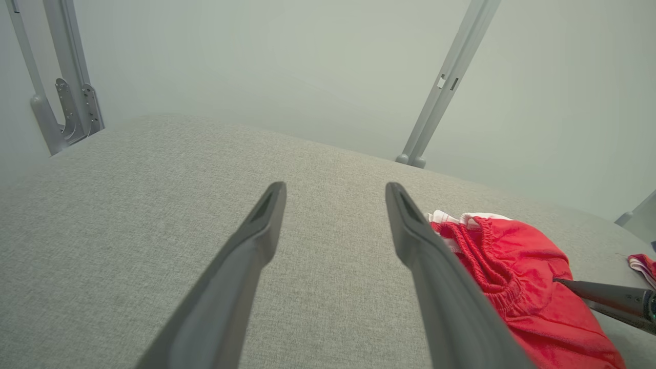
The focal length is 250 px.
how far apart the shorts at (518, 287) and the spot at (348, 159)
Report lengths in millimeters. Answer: ~269 millimeters
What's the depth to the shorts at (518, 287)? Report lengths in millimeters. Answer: ~234 millimeters
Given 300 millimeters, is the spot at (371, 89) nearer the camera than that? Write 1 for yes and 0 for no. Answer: 0
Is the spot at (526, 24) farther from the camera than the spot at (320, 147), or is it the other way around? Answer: the spot at (526, 24)
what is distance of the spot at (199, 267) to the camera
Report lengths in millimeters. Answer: ~203 millimeters
